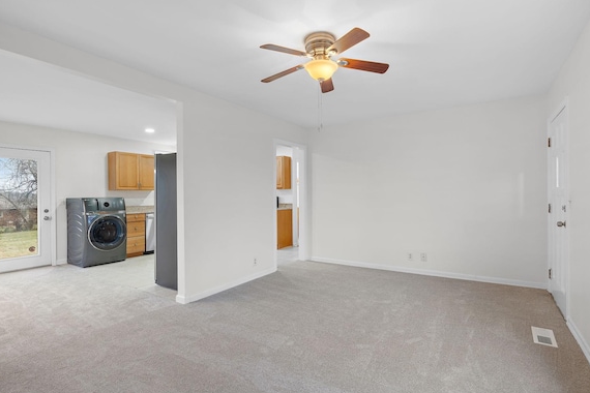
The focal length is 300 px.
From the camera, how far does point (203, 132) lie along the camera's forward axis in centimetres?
364

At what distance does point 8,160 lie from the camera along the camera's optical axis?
4994 mm

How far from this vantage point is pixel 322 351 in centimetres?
235

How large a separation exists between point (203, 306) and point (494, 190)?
3974 millimetres

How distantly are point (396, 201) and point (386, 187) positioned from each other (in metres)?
0.27

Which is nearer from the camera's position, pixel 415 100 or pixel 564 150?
pixel 564 150

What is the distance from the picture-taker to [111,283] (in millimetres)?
4262

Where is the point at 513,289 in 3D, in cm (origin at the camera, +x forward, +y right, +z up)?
(370, 277, -117)

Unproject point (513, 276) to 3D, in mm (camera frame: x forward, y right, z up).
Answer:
(3861, 2890, -1056)

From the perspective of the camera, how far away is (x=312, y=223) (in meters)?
5.56

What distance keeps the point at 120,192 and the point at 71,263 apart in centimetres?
160

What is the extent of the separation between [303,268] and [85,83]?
380cm

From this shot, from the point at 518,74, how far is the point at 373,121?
212 cm

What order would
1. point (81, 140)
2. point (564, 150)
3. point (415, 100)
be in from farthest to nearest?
1. point (81, 140)
2. point (415, 100)
3. point (564, 150)

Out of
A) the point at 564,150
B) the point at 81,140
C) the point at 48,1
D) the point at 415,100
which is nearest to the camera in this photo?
the point at 48,1

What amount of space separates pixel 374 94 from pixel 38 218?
585 centimetres

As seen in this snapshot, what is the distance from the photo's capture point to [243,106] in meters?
4.17

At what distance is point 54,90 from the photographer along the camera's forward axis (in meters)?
3.53

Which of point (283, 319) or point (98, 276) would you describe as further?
point (98, 276)

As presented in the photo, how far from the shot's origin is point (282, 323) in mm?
2874

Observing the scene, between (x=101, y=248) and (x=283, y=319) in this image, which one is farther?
(x=101, y=248)

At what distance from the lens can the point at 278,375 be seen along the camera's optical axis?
80.6 inches

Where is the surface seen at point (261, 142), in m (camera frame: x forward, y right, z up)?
(4.56, -0.50, 0.83)
